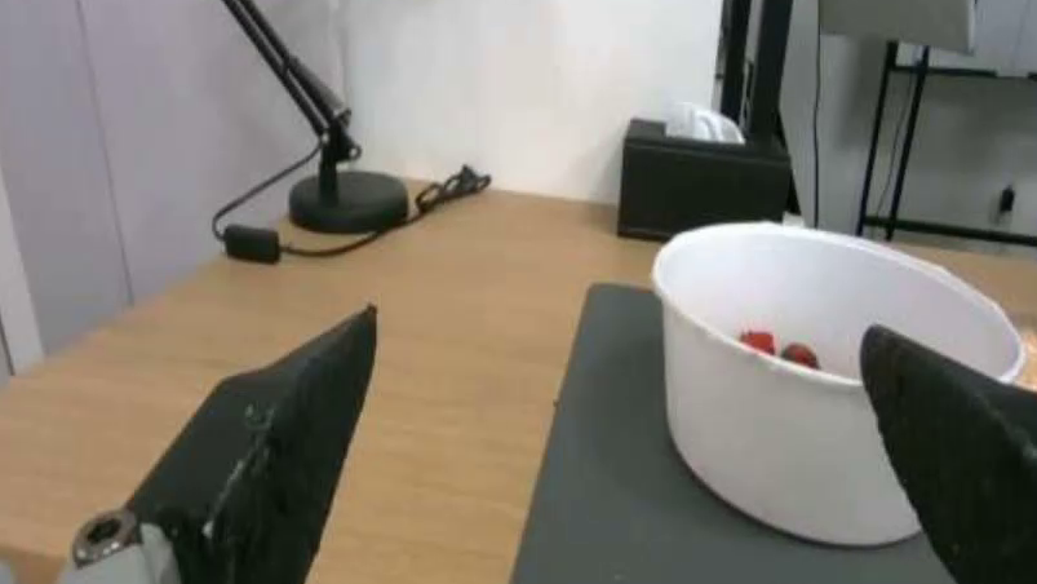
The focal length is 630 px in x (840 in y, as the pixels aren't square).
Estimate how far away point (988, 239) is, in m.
2.736
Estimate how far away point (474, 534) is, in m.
0.395
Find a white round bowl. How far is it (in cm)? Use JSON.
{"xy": [776, 433], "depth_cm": 36.3}
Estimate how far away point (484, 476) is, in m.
0.434
